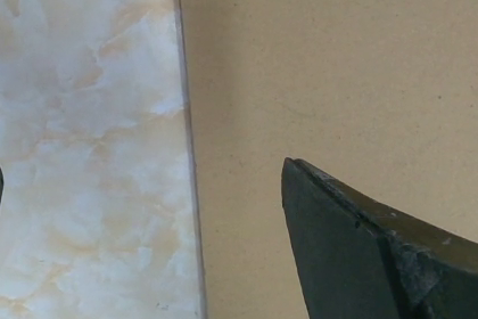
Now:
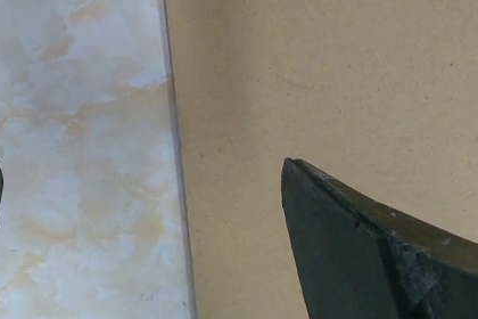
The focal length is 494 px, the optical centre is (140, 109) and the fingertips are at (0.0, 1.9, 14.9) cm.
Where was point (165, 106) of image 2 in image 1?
[182, 131]
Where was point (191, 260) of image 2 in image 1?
[204, 272]
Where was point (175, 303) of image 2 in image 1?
[188, 312]
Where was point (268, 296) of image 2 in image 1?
[274, 308]
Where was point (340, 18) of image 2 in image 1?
[339, 55]
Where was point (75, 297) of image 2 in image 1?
[96, 306]
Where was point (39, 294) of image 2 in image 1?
[63, 302]
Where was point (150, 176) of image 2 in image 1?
[168, 194]
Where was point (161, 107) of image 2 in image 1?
[178, 132]
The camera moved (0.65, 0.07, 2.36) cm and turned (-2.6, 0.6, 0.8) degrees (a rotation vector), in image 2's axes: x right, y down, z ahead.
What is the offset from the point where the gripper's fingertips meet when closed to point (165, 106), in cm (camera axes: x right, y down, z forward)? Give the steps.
In image 1: (182, 131)
Lens distortion: small
Without the rotation = (182, 131) rotated by (2.6, -0.6, -0.8) degrees = (177, 108)
Shift in x = 177 − 165 = 12 px
Pixels from centre = 177 − 140 = 37 px
Depth = (focal length × move right − pixels from centre × move ahead) ÷ shift = (494 × 0.65 − 37 × 2.36) ÷ 12 = (321.1 − 87.32) ÷ 12 = 233.78 ÷ 12 = 19.5 cm
Right of the camera = (x − centre x) × depth ÷ focal length = (165 − 140) × 19.5 ÷ 494 = 1.0 cm
Down from the camera = (y − centre y) × depth ÷ focal length = (106 − 109) × 19.5 ÷ 494 = -0.1 cm
Offset = (right, down, depth) − fingertips = (1.0, -0.1, 19.5) − (0.0, 1.9, 14.9) = (1.0, -2.0, 4.6) cm
Between the fingers? no
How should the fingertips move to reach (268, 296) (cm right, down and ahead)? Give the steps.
In image 1: (274, 308)
Lens distortion: small
Without the rotation = (274, 308) rotated by (2.6, -0.6, -0.8) degrees = (269, 280)
Shift in y = 280 − 296 = -16 px
Pixels from centre = 280 − 109 = 171 px
Depth = (focal length × move down − pixels from centre × move ahead) ÷ shift = (494 × 0.07 − 171 × 2.36) ÷ (-16) = (34.58 − 403.56) ÷ (-16) = -368.98 ÷ (-16) = 23.1 cm
Right of the camera = (x − centre x) × depth ÷ focal length = (268 − 140) × 23.1 ÷ 494 = 6.0 cm
Down from the camera = (y − centre y) × depth ÷ focal length = (296 − 109) × 23.1 ÷ 494 = 8.7 cm
Offset = (right, down, depth) − fingertips = (6.0, 8.7, 23.1) − (0.0, 1.9, 14.9) = (6.0, 6.8, 8.2) cm
Between the fingers? no
